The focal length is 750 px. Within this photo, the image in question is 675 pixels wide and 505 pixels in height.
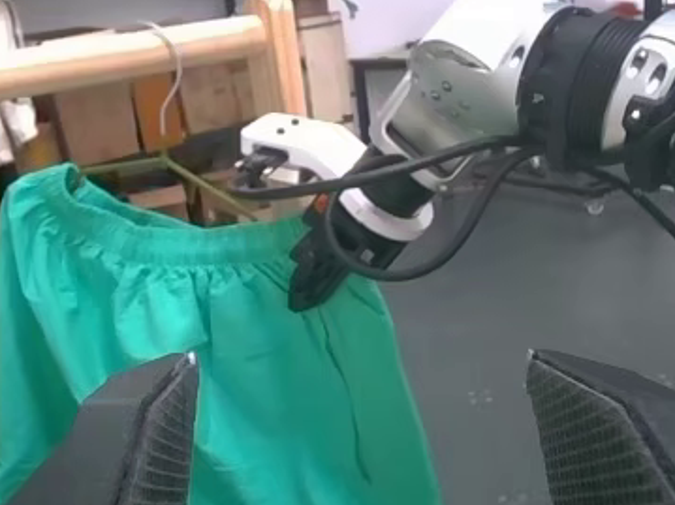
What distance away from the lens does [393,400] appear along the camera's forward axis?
0.50 meters

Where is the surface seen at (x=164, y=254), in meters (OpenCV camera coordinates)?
(-0.116, 0.002, 0.495)

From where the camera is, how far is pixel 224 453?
0.50 meters

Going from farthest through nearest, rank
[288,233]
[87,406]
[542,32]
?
1. [288,233]
2. [542,32]
3. [87,406]

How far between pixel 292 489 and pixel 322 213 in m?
0.21

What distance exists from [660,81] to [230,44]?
1.075 feet

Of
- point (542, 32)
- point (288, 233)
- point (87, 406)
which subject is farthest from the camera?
point (288, 233)

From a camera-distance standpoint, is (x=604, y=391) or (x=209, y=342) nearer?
(x=604, y=391)

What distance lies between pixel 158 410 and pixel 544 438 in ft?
0.17

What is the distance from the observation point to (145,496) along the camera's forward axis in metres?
0.07

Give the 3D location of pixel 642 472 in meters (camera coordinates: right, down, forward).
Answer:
(0.030, 0.022, 0.074)

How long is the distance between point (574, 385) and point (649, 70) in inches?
9.78

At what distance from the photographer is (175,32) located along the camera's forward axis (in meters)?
0.54

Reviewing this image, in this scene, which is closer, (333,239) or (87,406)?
(87,406)

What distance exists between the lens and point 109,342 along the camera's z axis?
1.631 feet

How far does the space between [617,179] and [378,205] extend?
0.13 meters

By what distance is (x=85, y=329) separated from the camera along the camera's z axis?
49.8 centimetres

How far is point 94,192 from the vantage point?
1.704 feet

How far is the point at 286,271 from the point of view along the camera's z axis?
0.48 meters

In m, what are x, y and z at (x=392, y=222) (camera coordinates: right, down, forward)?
(0.030, -0.016, 0.423)

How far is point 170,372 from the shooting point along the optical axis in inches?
3.62

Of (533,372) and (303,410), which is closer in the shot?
(533,372)
